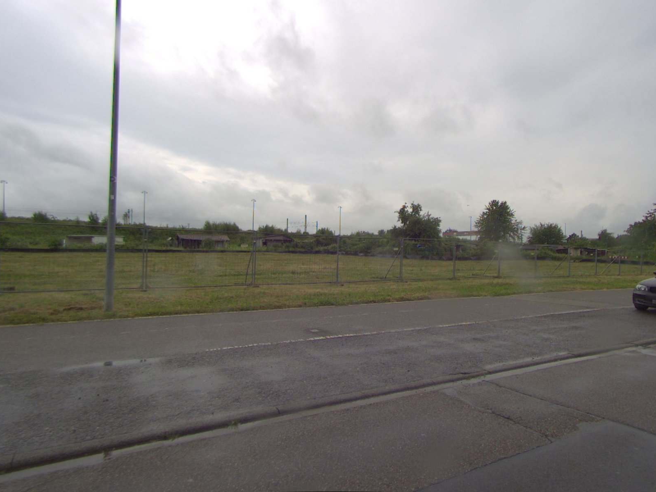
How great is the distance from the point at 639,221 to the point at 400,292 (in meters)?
77.3

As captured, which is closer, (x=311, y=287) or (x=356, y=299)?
(x=356, y=299)

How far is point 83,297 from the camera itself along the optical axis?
9.27 m

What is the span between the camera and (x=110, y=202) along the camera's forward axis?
8.51 meters

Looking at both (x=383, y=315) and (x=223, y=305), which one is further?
(x=223, y=305)

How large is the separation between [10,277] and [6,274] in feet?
2.66

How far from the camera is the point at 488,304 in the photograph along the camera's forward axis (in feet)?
33.3

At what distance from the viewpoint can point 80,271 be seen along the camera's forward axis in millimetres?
16414

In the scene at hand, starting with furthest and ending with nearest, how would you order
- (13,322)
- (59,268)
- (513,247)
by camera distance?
(513,247) > (59,268) > (13,322)

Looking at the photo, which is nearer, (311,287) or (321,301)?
(321,301)

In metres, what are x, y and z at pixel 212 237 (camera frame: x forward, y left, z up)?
(70.68, 20.06, 1.39)

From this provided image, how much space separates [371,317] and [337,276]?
7910mm

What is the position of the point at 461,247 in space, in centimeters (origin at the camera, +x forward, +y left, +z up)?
(6308, -2110, -14)

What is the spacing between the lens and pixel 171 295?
32.8 feet

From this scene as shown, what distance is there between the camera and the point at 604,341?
6.80m

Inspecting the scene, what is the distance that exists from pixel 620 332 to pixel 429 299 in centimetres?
434

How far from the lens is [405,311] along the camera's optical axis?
8.84 meters

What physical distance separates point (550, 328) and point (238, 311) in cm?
627

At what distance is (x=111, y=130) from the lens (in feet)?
27.7

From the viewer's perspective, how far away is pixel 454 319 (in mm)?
8229

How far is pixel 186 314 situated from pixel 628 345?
807cm

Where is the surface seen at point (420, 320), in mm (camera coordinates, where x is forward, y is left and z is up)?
(8099, -1869, -1445)

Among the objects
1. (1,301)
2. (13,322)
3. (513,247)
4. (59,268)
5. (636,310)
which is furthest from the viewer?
(513,247)
